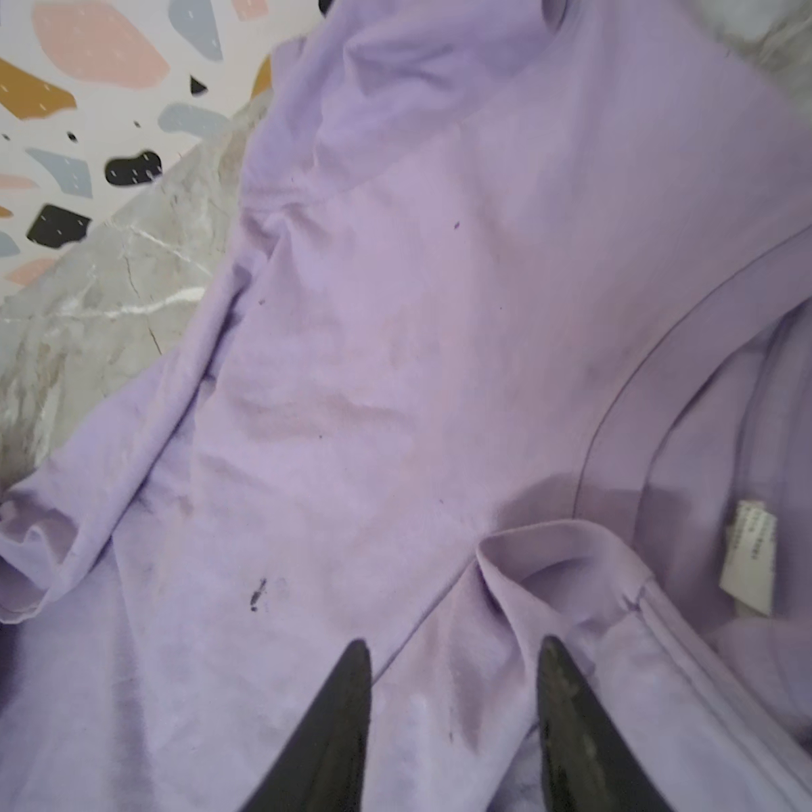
Would the jaws have to travel up or down in the wrist-cam image to be aimed directly at the lilac cloth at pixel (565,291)? Answer: Nudge it up.
How far ahead of the fingertips, in the direction they point, is the lilac cloth? Use cm. Answer: 11.1 centimeters in the pointing direction.
